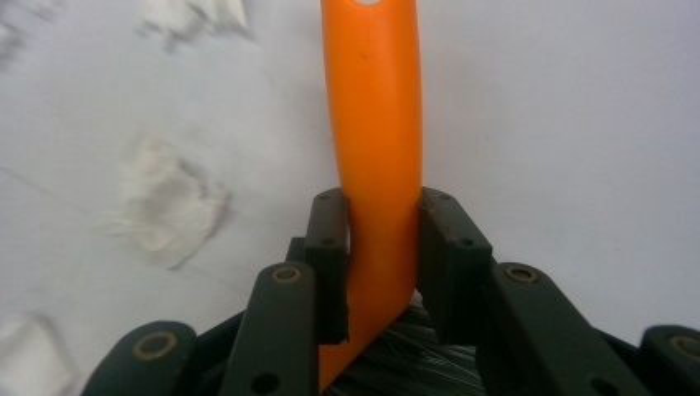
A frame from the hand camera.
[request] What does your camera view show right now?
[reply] My dark gripper is holding the orange handle of what looks like a brush with dark bristles, above a pale surface with crumpled white scraps on it.
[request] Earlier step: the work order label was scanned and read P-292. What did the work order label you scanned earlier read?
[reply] P-292
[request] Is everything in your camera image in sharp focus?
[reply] No, the white scraps on the left look blurry.
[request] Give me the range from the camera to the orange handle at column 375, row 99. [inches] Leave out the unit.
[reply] 3.2
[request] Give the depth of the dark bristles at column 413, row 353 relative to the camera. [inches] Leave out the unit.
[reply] 5.2
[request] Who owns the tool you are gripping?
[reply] I can't tell from the photo who owns it.
